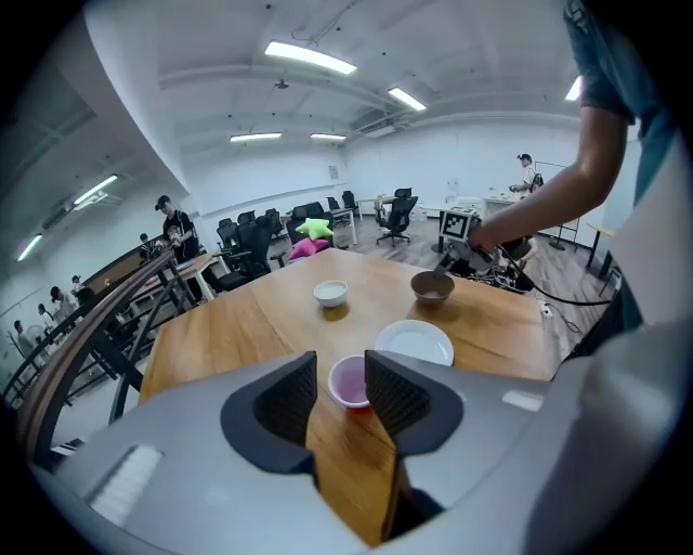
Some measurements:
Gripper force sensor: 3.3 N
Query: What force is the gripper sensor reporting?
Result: 3.3 N
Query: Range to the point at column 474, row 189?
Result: 3341 millimeters
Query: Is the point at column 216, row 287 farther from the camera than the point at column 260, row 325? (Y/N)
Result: Y
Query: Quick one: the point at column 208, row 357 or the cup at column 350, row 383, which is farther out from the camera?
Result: the point at column 208, row 357
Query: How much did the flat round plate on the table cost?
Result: Can't tell from the photo.
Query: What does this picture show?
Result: A gripper is held over a wooden table with bowls and a plate on it, in a bright office-like room with black chairs and several people, one of whom is reaching over the table with a handheld device.
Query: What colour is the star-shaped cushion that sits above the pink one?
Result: The star-shaped cushion is lime green.
